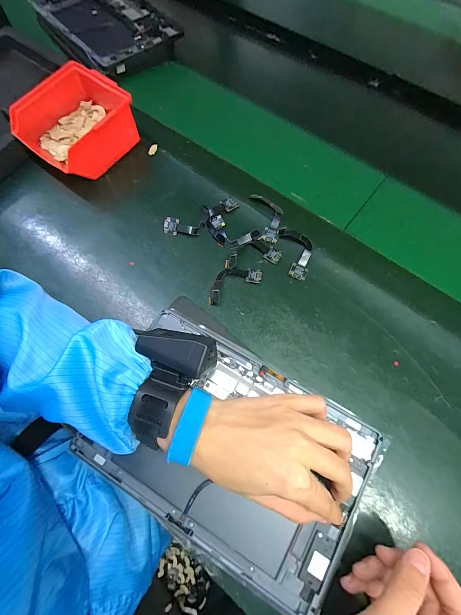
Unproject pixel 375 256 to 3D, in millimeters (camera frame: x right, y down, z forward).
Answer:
(186, -65, 386)

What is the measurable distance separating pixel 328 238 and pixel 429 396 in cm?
21.5

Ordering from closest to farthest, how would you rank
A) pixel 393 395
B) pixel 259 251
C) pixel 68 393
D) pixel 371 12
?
pixel 68 393 → pixel 393 395 → pixel 259 251 → pixel 371 12

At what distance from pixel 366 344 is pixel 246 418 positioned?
0.595ft

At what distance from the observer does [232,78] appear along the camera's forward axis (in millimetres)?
623

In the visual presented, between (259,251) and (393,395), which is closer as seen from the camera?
(393,395)

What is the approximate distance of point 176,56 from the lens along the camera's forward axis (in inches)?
21.54

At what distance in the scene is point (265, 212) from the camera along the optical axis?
39.3 centimetres

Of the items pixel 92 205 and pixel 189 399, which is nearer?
pixel 189 399

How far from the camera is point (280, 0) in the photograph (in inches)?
29.41

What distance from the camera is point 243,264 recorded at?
1.219 ft

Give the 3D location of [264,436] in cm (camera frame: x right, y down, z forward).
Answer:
(2.6, 9.8, 22.2)

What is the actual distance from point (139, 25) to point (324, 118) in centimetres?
37.8

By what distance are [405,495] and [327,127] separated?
61.6cm

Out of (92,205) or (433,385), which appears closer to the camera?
(433,385)

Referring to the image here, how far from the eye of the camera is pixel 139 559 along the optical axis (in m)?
0.368

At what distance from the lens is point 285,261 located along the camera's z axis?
374mm

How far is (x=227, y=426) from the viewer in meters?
0.231

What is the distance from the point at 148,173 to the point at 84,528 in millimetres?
467

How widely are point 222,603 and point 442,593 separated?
2.330ft

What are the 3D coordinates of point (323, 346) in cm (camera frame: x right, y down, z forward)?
(10.6, 4.5, 34.0)

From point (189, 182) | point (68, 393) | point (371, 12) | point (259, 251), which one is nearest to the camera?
point (68, 393)

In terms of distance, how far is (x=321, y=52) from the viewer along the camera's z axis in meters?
0.522
